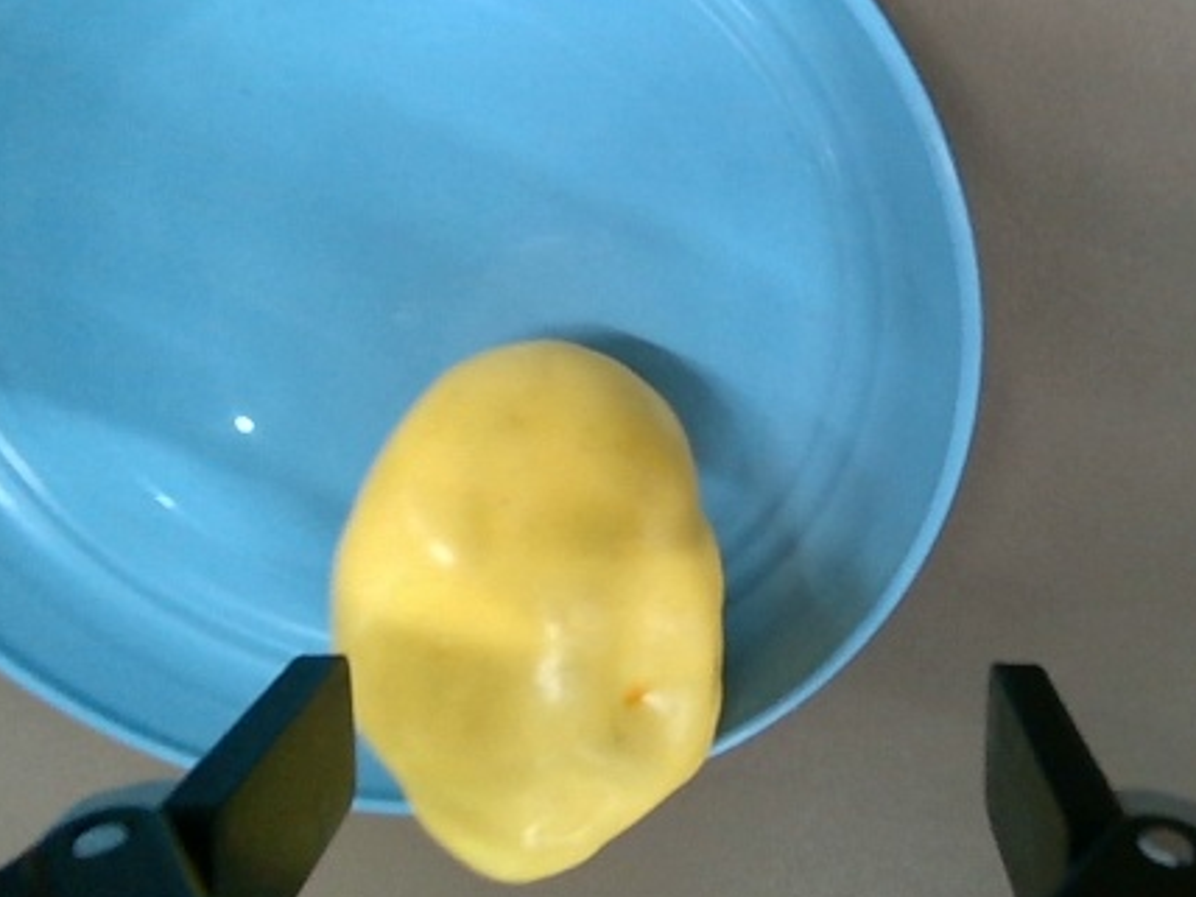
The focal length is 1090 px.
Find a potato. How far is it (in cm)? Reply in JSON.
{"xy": [535, 596], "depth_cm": 15.8}
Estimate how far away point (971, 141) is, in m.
0.18
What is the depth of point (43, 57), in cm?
16.9
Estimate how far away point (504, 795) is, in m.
0.16
